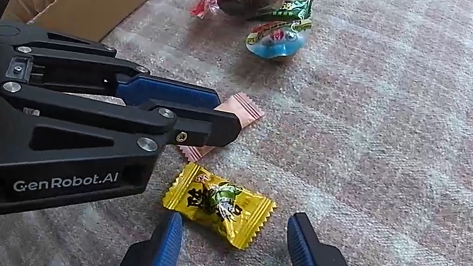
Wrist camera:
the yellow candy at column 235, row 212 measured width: 0.023 meters
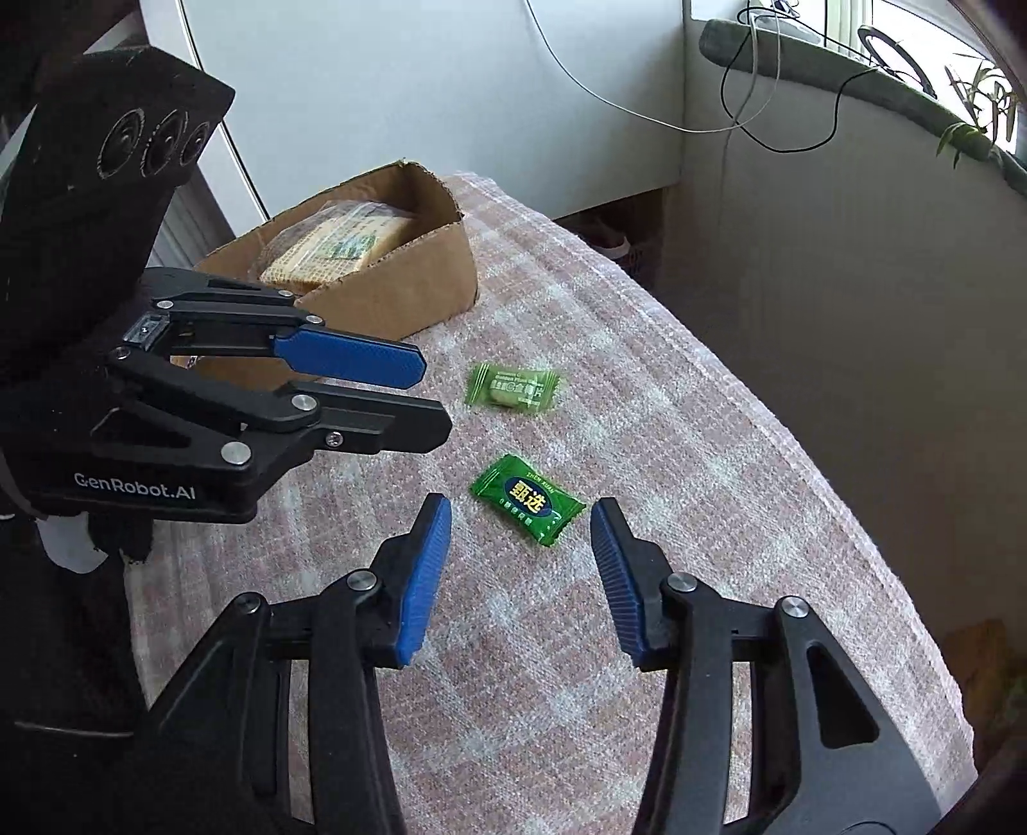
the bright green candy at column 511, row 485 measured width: 0.021 meters
